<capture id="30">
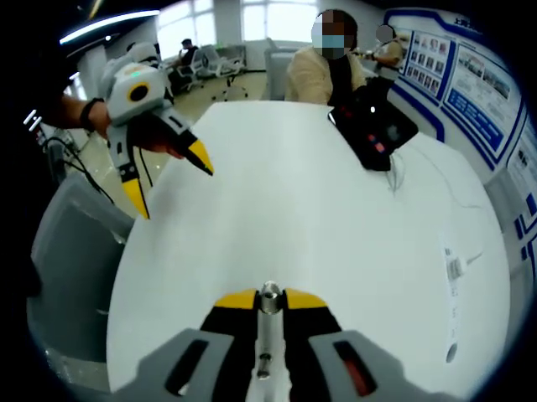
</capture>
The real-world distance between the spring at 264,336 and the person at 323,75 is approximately 68 centimetres.
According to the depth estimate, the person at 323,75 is 45 centimetres from the camera.
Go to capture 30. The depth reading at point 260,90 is 243 centimetres.
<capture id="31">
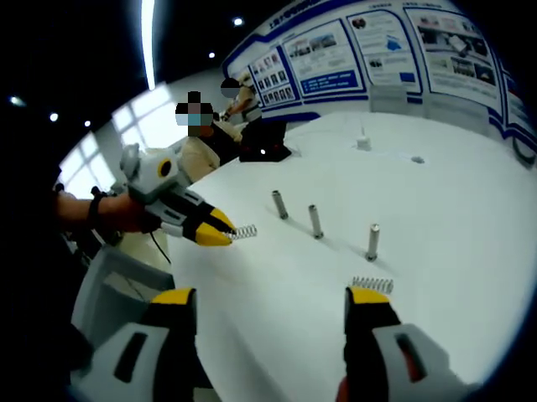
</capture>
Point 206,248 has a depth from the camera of 33 centimetres.
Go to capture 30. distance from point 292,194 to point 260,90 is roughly 288 centimetres
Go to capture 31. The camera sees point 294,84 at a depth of 236 centimetres.
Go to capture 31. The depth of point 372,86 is 133 centimetres.
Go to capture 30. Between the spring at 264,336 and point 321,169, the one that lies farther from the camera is point 321,169.
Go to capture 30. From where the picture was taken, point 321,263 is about 21 centimetres away.
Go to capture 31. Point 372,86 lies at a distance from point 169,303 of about 219 centimetres.
